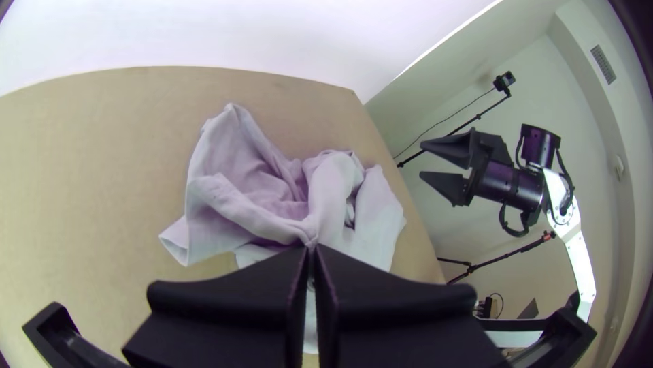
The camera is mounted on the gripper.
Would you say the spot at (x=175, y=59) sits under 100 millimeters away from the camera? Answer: no
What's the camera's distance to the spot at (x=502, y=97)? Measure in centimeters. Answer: 105.1 centimeters
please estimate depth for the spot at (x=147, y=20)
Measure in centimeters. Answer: 23.5 centimeters
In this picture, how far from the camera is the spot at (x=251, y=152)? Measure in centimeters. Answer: 34.0 centimeters
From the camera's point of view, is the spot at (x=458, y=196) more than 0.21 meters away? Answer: yes
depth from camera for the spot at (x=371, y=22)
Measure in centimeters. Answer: 48.4 centimeters
